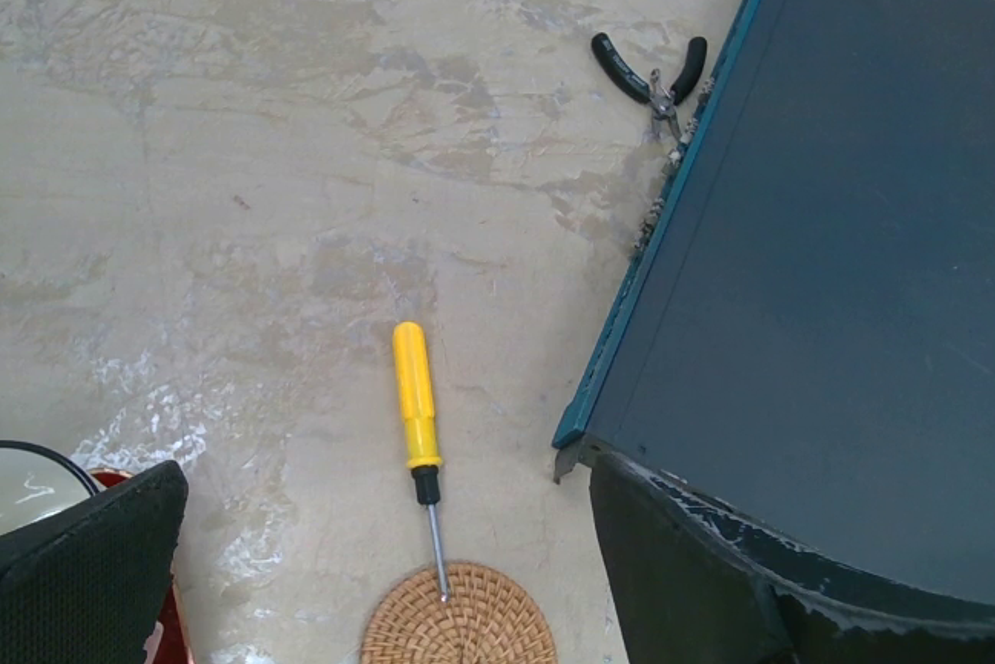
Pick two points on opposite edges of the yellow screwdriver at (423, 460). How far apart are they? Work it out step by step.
Real span: about 14.6 cm
Edges: (405, 322), (443, 600)
Span in pixels = sqrt((443 - 405)^2 + (600 - 322)^2) = 281 px
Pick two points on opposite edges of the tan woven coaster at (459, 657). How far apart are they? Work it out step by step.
Real span: about 9.3 cm
Edges: (364, 640), (552, 640)
Span in pixels = 552 - 364 = 188 px
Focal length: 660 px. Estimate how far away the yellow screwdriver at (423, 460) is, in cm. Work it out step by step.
Distance = focal length * real span / span in pixels = 660 * 14.6 / 281 = 34.3 cm
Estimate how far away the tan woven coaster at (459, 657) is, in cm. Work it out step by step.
Distance = focal length * real span / span in pixels = 660 * 9.3 / 188 = 32.6 cm
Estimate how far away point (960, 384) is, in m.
0.360
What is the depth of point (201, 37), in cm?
43.0
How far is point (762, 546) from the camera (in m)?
0.092
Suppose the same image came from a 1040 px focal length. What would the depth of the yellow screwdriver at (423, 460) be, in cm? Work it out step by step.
Distance = focal length * real span / span in pixels = 1040 * 14.6 / 281 = 54.0 cm
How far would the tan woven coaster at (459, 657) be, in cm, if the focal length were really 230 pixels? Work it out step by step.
Distance = focal length * real span / span in pixels = 230 * 9.3 / 188 = 11.4 cm
